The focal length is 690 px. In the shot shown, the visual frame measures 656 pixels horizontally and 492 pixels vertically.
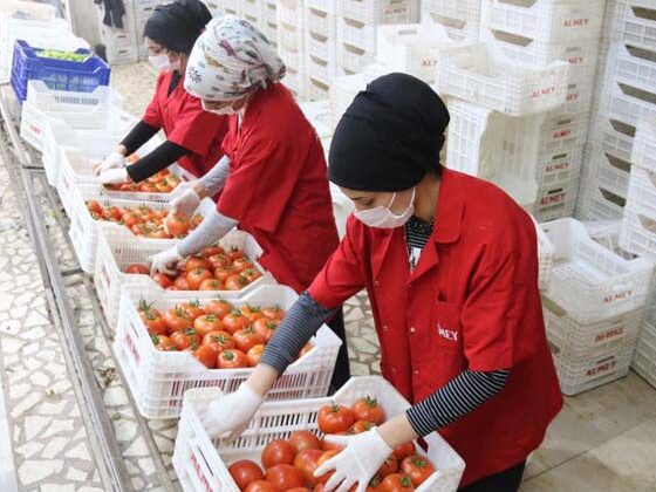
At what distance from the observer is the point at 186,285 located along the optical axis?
2.70 m

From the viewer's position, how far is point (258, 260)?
2.84 m

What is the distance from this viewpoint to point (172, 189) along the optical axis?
360cm

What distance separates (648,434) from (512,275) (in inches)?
90.4

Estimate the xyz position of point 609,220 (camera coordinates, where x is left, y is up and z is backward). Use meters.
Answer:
(-1.70, 0.15, -4.18)

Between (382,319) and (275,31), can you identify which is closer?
(382,319)

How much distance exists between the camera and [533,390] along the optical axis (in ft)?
6.08

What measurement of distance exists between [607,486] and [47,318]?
3.23 meters

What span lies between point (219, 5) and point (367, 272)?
26.0 ft

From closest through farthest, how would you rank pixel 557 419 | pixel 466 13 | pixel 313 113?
pixel 557 419
pixel 466 13
pixel 313 113

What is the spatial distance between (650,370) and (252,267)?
227cm

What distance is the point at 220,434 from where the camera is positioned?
5.82 ft

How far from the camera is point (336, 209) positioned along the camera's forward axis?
4451 mm

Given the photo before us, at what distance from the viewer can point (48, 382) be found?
3.66 meters

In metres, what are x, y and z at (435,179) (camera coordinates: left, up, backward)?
(-0.26, 0.16, -1.66)

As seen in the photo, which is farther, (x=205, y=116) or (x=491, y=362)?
(x=205, y=116)

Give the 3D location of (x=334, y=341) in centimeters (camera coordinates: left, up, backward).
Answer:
(-2, -30, -214)

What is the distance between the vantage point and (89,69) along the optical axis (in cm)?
484

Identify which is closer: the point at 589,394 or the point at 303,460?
the point at 303,460

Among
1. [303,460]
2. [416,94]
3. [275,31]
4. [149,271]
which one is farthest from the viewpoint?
[275,31]

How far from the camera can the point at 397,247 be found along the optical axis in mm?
1777

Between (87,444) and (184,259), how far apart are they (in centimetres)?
117

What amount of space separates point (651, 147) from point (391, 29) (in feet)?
6.52
